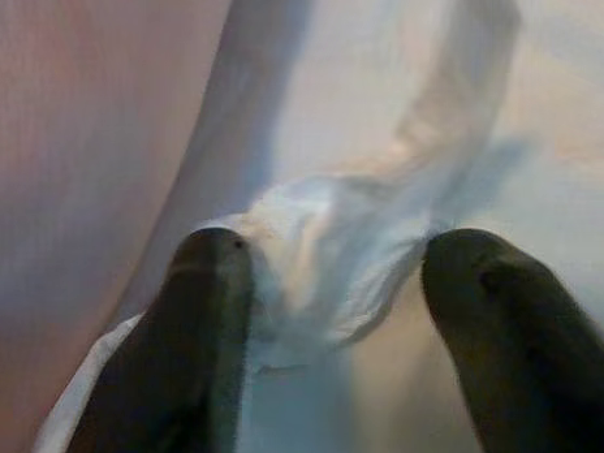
pixel <477, 253> distance from lens (m): 0.084
lens-to-pixel <492, 167> distance (m): 0.109
sensor-to-pixel <136, 279> distance (m): 0.121
lens-to-pixel <404, 134> distance (m): 0.110
pixel <306, 419> depth estimate (m): 0.105
d(pixel <136, 279>, pixel <345, 202>) (m): 0.054
